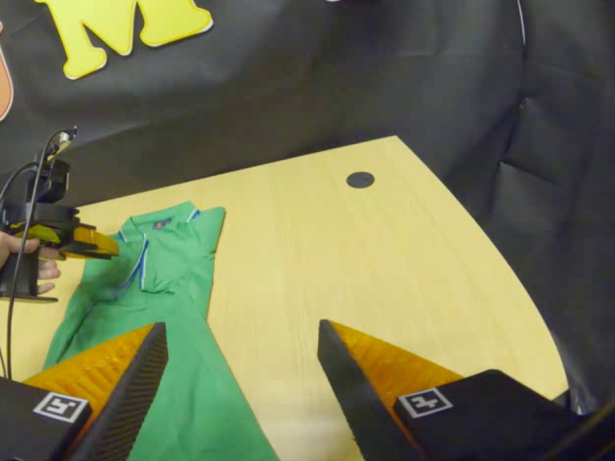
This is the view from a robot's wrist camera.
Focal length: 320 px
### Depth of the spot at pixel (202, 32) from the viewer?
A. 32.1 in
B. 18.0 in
B

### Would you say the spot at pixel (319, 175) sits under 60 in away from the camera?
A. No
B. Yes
B

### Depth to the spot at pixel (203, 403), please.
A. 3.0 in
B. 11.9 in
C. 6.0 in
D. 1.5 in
B

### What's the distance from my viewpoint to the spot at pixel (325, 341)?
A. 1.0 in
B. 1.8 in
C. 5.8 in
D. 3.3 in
C

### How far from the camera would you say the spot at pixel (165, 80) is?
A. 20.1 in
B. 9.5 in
A

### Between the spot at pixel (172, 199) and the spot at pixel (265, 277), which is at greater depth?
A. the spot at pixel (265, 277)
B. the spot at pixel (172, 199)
B

